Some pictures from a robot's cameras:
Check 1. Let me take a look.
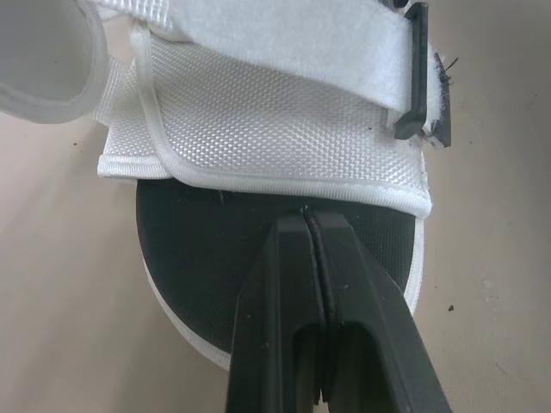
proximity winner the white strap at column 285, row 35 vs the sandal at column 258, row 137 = The white strap.
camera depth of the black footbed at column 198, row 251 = 10.4 centimetres.
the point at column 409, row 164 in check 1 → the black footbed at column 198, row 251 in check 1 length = 6.7 centimetres.
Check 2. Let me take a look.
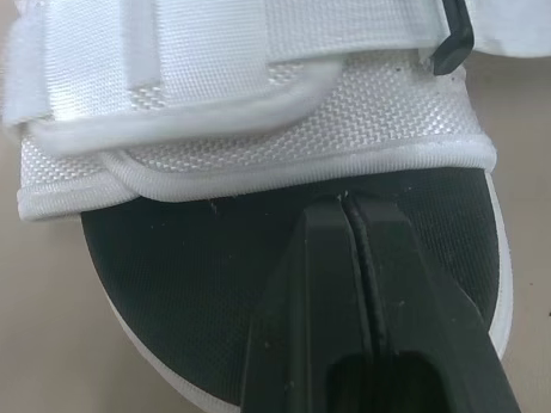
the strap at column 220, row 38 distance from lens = 8.8 centimetres.
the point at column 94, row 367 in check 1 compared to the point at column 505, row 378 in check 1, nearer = The point at column 505, row 378 in check 1.
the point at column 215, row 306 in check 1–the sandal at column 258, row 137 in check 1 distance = 5.0 centimetres.
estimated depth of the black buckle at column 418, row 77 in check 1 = 8.6 centimetres.
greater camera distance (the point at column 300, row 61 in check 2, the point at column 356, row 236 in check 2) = The point at column 300, row 61 in check 2.
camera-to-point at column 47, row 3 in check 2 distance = 10.6 centimetres.
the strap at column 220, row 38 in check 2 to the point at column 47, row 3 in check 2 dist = 4.6 centimetres.
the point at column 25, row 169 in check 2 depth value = 10.9 centimetres.
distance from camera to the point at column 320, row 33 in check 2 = 9.0 centimetres.
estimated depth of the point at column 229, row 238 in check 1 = 10.2 centimetres.
